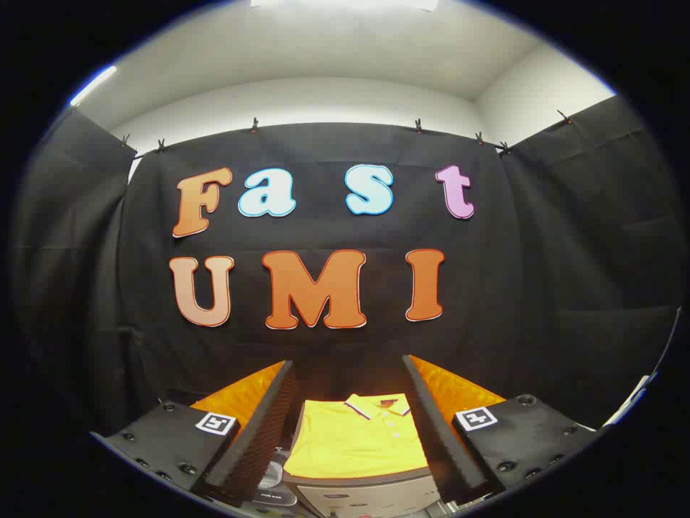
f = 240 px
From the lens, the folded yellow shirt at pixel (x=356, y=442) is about 325 millimetres away.
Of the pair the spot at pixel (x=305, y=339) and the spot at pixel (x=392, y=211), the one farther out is the spot at pixel (x=392, y=211).
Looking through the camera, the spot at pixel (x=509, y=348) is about 881 millimetres away.
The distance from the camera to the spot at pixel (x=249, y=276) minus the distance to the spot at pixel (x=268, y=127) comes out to -169 millimetres.
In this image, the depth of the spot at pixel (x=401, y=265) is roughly 905 millimetres.
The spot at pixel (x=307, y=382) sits 808 millimetres from the camera.
